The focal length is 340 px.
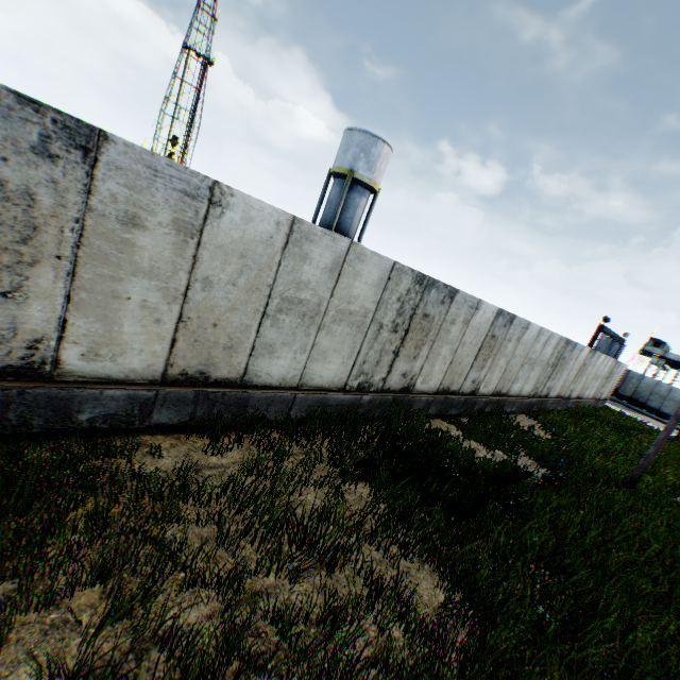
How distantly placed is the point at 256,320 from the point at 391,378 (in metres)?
4.02

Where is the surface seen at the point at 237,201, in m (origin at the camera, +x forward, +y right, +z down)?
(4.56, -1.37, -1.86)

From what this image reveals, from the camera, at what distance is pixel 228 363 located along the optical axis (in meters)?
5.47

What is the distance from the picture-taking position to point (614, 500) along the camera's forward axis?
26.7 feet

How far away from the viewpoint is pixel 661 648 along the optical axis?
4438 mm

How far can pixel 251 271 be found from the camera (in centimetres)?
507

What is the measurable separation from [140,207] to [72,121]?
36.2 inches

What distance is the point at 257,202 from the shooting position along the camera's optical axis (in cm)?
472

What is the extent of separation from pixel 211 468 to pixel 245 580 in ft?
6.42

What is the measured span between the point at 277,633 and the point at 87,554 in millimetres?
1986

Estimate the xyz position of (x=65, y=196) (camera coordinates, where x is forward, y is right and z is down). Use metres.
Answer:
(3.54, -2.86, -1.50)

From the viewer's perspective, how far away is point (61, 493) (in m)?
3.66

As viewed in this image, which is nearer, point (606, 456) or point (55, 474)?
point (55, 474)

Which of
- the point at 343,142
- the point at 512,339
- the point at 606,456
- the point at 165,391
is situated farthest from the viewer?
the point at 343,142

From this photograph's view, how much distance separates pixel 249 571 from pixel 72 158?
4.59m

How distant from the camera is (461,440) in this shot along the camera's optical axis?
961cm

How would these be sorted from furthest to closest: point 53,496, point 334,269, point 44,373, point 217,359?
1. point 334,269
2. point 217,359
3. point 44,373
4. point 53,496

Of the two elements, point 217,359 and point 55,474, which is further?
point 217,359

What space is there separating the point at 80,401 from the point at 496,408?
12.8 m

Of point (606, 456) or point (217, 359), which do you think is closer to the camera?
point (217, 359)

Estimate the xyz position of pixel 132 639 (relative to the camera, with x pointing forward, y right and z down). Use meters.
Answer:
(2.78, -1.70, 2.44)

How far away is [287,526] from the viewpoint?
13.8ft

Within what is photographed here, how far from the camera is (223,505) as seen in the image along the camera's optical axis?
14.3ft
